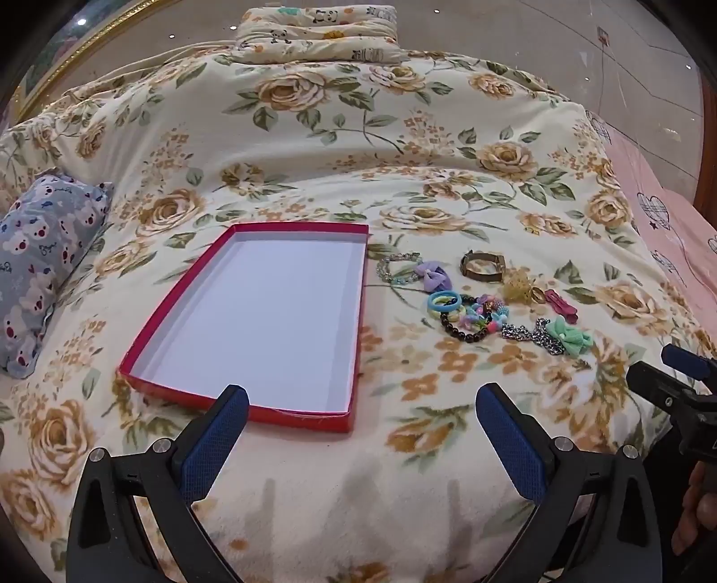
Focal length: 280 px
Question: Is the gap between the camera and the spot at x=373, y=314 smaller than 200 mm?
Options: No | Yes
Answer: No

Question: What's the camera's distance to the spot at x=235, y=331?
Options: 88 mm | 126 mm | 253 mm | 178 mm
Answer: 253 mm

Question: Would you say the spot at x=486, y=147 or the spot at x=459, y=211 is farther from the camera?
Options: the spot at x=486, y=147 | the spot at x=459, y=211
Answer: the spot at x=486, y=147

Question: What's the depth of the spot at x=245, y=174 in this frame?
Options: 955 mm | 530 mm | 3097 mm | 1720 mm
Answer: 530 mm

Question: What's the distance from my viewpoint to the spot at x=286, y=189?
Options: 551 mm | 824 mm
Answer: 551 mm

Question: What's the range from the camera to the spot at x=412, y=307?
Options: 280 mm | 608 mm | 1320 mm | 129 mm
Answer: 280 mm

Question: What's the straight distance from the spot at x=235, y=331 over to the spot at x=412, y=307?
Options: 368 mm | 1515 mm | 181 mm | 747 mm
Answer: 181 mm

